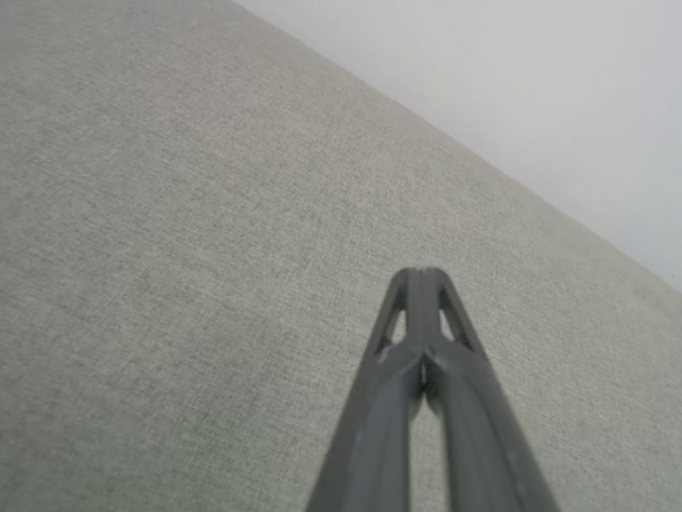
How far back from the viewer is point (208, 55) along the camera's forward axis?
331mm

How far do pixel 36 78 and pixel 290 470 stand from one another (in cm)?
22.6

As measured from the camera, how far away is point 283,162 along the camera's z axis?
27.4cm

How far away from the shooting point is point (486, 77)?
0.554m

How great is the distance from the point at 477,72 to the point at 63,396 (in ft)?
1.790

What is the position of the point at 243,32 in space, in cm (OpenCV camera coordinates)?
(-8.3, -18.8, 38.3)

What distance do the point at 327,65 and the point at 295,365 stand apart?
304 millimetres

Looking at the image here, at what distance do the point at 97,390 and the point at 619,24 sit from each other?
60.3 centimetres

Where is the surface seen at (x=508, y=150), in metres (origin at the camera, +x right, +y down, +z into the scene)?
(0.235, -0.150, 0.612)

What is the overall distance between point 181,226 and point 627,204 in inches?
25.52

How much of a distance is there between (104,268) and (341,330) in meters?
0.097

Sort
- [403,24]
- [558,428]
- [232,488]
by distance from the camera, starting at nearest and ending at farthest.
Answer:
1. [232,488]
2. [558,428]
3. [403,24]

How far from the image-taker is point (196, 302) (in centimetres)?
19.7

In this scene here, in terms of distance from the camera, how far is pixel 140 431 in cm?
16.7

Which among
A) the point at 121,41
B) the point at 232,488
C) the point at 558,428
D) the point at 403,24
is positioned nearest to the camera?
the point at 232,488

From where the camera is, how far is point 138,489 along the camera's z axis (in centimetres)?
15.9

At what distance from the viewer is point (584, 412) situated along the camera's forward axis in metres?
0.242

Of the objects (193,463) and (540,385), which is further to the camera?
(540,385)

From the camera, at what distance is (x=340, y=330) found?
21.4 cm

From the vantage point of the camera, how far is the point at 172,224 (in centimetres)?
21.5

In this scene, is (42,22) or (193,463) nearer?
(193,463)

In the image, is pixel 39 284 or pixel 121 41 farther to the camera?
pixel 121 41

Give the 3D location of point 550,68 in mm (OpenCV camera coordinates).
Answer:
(262, -239, 527)
